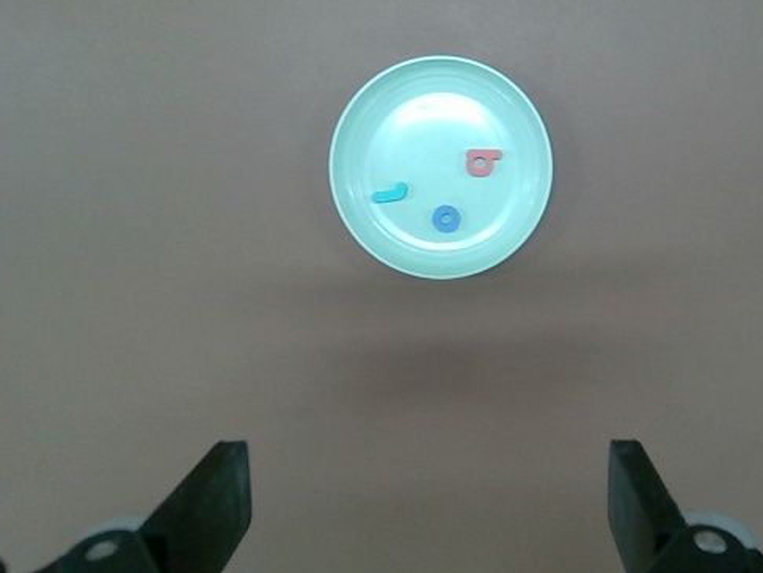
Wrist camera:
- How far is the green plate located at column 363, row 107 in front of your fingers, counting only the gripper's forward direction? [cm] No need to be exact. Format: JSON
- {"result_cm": 39}
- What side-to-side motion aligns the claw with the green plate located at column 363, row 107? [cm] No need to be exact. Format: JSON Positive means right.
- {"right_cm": -8}
